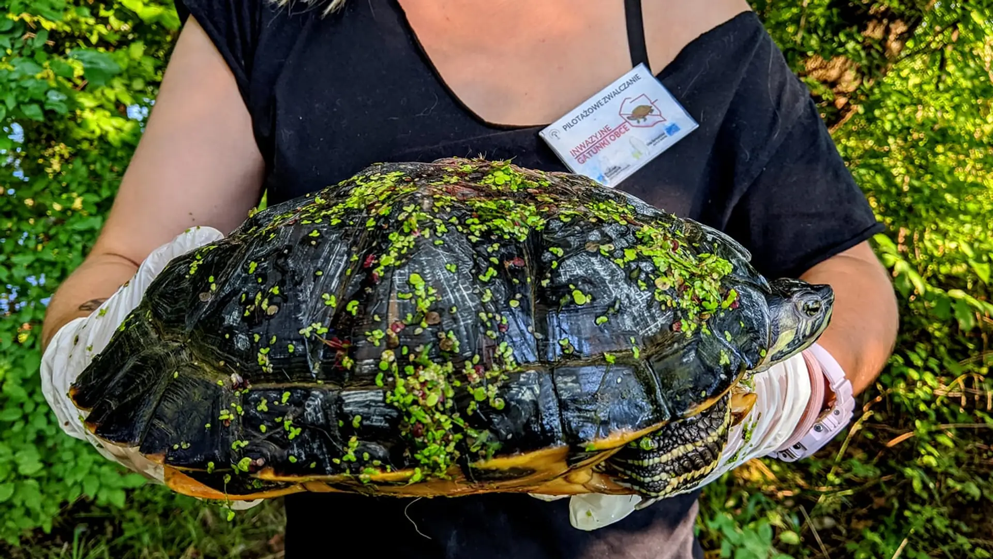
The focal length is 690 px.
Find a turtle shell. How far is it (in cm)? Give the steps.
Location: (428, 338)
Edge pixels: (75, 383), (766, 293)
Apparent size = √((766 − 75)² + (383 − 293)²) = 697 px
Physical size ≈ 25.9 cm
Depth = focal length × physical size ÷ apparent size = 690 × 25.9 ÷ 697 = 25.6 cm
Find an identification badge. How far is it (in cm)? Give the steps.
Location: (619, 127)
Edge pixels: (559, 155), (678, 103)
Apparent size = √((678 − 559)² + (155 − 103)²) = 130 px
Physical size ≈ 7.1 cm
Depth = focal length × physical size ÷ apparent size = 690 × 7.1 ÷ 130 = 37.7 cm
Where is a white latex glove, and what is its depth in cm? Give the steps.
Location: (96, 338)
Edge pixels: (83, 440), (187, 229)
Apparent size = √((187 − 83)² + (440 − 229)²) = 235 px
Physical size ≈ 11.1 cm
Depth = focal length × physical size ÷ apparent size = 690 × 11.1 ÷ 235 = 32.6 cm
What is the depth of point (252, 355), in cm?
25.5
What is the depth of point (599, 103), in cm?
38.2
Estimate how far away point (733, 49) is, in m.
0.385
